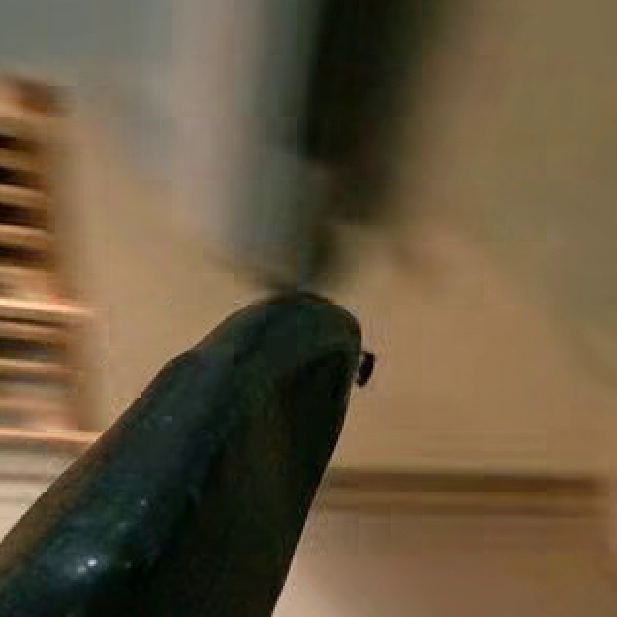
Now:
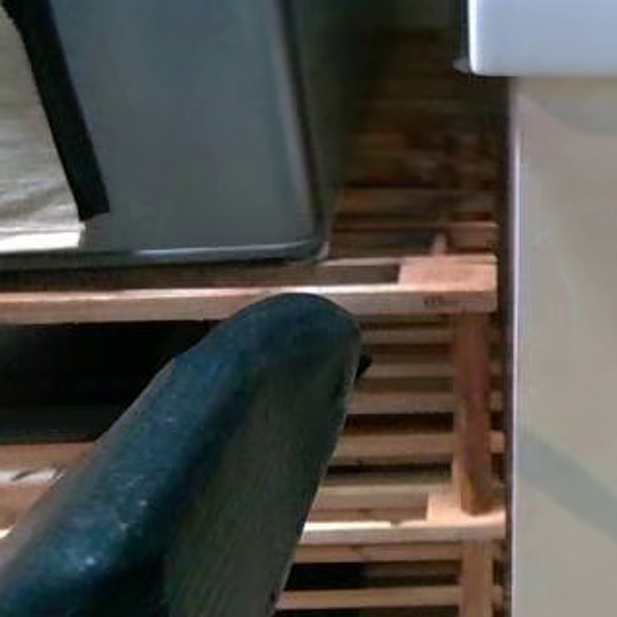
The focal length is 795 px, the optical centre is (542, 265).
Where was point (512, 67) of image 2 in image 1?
out of view
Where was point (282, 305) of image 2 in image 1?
on the gripper
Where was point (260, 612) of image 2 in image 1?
on the gripper
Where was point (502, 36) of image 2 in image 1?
out of view
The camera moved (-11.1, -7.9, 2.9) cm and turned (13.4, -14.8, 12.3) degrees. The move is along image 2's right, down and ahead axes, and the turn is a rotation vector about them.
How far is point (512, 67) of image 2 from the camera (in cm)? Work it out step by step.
Same point in image 1: out of view, so can't triangulate
Depth by eye ≈ 29.1 cm
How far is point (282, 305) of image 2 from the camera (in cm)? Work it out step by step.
Same point in image 1: it moves with the camera, so can't triangulate
Depth by eye ≈ 8.6 cm
